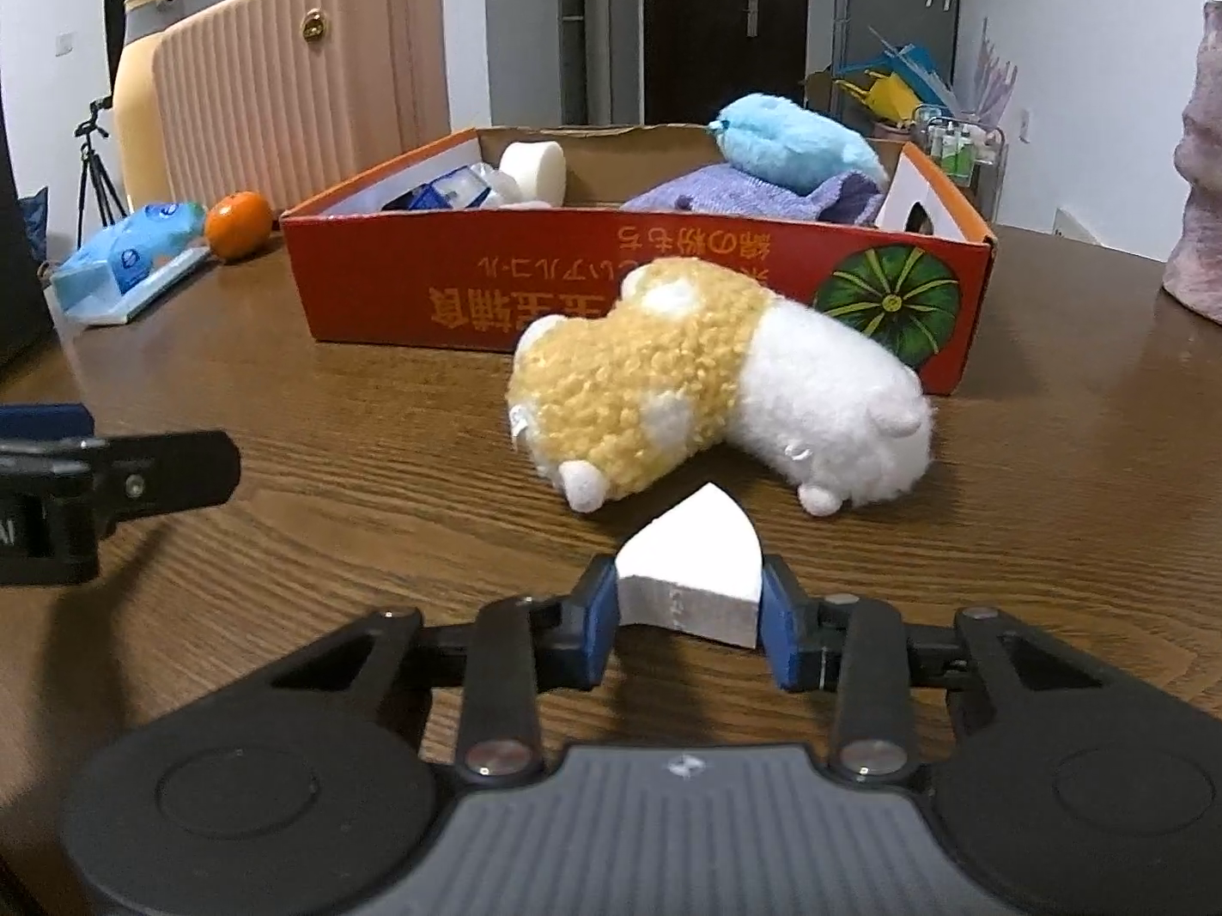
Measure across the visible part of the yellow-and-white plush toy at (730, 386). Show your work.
Actual size ≈ 12.8 cm
Edge pixels: (509, 384), (921, 389)
Size in the image = √((921 − 509)² + (389 − 384)²) = 412 px
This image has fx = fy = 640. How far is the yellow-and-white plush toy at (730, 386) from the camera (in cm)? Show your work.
Depth = focal length × actual size ÷ size in the image = 640 × 12.8 ÷ 412 = 19.9 cm
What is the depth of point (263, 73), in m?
0.404
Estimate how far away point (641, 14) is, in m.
4.042
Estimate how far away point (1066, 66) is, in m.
1.145
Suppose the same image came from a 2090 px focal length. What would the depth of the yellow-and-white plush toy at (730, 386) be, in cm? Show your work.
Depth = focal length × actual size ÷ size in the image = 2090 × 12.8 ÷ 412 = 64.9 cm
